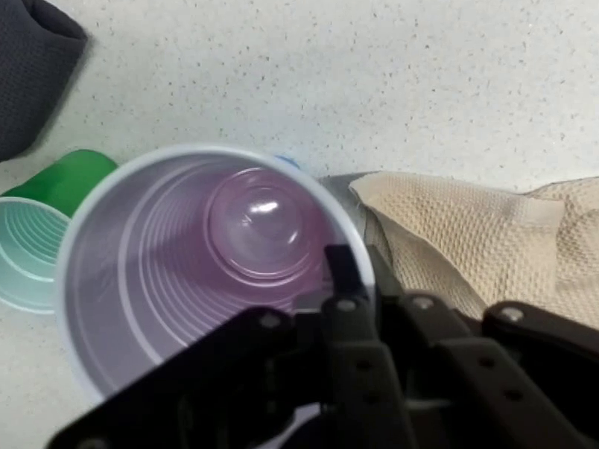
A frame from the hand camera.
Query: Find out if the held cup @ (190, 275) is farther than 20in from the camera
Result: no
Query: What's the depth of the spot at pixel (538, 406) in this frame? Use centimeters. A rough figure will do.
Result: Close to 9cm.
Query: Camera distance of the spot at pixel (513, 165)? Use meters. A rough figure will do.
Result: The camera is 0.43m from the spot at pixel (513, 165).
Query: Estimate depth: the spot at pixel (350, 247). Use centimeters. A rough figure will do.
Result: 16cm, roughly.
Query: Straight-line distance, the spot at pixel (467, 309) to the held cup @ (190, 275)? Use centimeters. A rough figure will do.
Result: It's about 25cm.
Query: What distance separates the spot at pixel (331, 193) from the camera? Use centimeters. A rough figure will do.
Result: Its depth is about 44cm.
